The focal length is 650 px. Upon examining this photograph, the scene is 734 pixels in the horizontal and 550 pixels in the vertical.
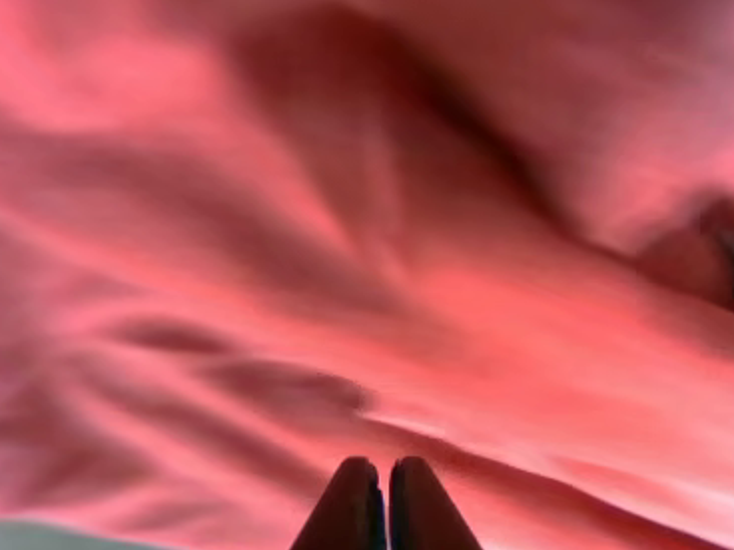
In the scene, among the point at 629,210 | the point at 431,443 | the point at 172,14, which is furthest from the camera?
the point at 431,443

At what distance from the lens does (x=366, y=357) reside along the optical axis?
151mm

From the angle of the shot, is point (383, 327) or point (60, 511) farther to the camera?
point (60, 511)

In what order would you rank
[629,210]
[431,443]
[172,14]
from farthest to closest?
[431,443]
[629,210]
[172,14]

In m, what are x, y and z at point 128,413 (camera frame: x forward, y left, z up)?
(0.157, 0.057, -0.033)

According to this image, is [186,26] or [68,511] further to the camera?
[68,511]

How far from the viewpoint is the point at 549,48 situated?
0.124m

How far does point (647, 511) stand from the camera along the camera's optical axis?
179 millimetres

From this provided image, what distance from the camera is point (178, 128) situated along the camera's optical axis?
0.418 feet

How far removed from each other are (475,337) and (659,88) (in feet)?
0.215

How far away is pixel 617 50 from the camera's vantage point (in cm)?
12.4

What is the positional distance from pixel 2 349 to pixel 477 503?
123mm

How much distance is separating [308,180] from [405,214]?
0.85 inches

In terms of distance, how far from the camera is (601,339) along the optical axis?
14.9cm

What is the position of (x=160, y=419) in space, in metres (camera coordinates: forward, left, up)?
(0.158, 0.050, -0.035)

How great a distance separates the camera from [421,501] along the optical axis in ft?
0.253

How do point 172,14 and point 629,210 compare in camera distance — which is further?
point 629,210

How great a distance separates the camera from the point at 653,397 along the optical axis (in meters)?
0.157

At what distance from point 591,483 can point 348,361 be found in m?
0.077

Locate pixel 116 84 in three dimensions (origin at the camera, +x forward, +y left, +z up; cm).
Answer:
(12.3, 4.7, 3.6)

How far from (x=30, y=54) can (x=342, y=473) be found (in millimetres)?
95

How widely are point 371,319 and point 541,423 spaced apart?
0.052 metres

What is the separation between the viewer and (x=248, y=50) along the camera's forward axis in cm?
12.1
